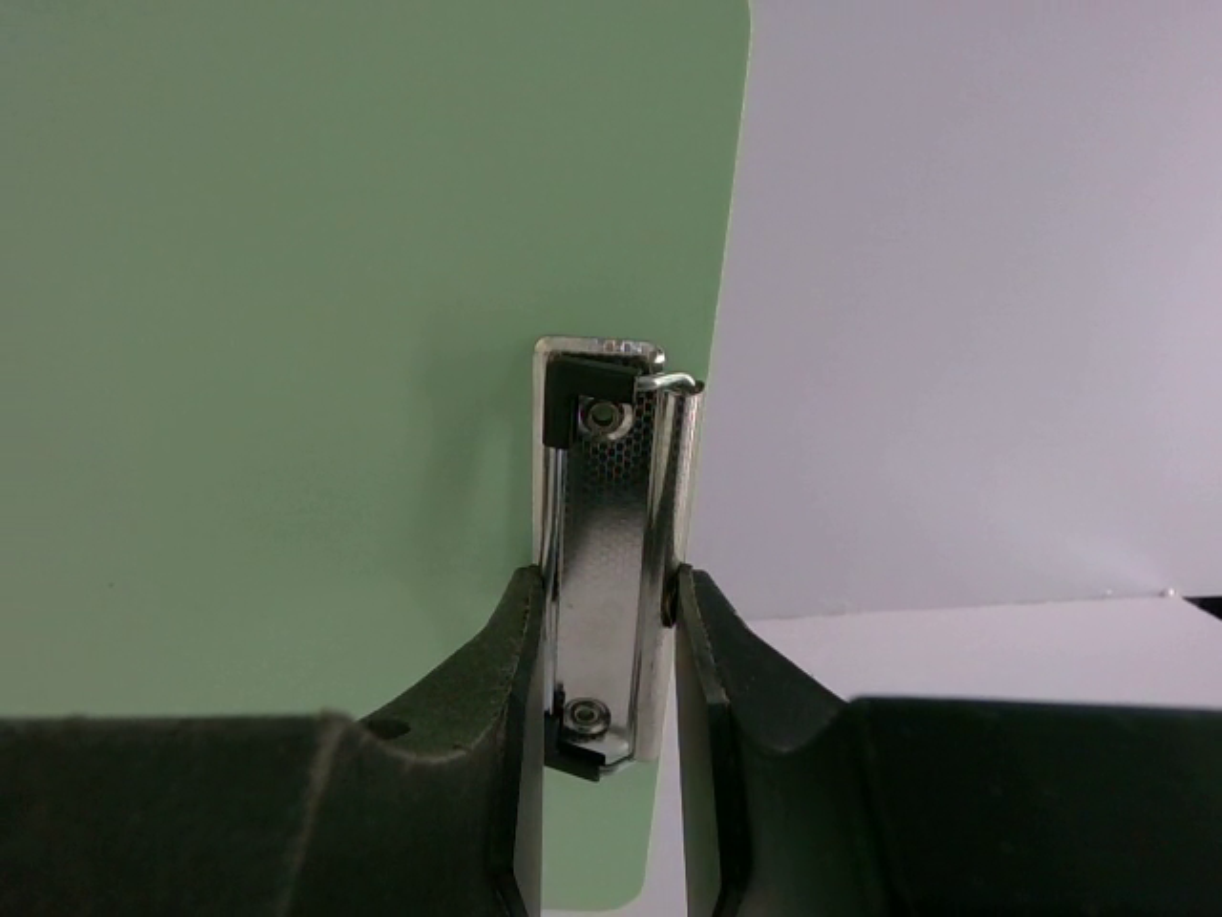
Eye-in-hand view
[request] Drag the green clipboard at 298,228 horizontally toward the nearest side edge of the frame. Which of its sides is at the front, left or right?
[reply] left
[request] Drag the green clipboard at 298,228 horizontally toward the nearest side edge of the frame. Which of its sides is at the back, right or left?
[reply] right
